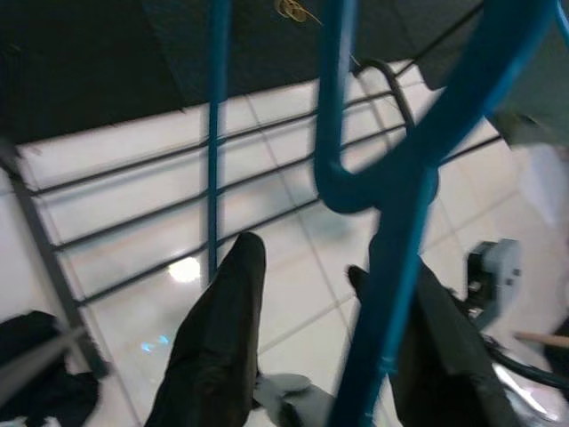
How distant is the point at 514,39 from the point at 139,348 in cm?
82.6

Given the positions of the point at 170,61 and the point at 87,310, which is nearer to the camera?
the point at 87,310

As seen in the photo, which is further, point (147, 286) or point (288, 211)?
point (288, 211)

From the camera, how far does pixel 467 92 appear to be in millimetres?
73

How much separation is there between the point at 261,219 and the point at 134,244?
1.008ft

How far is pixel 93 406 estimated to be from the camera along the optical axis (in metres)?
0.664

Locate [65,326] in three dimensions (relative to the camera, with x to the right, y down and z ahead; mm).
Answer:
(-429, 216, 684)

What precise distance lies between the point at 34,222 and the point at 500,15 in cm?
82.1

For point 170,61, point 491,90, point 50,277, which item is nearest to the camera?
point 491,90

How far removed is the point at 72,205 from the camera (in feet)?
2.453

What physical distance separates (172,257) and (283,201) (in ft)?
1.050

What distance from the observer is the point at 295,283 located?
0.923m

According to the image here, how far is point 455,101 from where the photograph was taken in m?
0.073

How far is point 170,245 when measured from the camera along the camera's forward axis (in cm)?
81.8

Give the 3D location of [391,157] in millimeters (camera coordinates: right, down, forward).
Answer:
(22, -12, 78)

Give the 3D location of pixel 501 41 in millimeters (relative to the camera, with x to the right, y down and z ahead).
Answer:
(38, -31, 64)

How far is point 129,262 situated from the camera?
77.4 centimetres

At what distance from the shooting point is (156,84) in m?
0.871

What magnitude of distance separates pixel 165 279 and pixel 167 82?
47.9cm

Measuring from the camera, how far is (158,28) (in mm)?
897

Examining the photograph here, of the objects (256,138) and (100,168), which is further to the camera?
(256,138)

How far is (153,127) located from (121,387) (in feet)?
1.860

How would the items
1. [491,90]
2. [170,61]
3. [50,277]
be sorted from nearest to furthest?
[491,90] → [50,277] → [170,61]
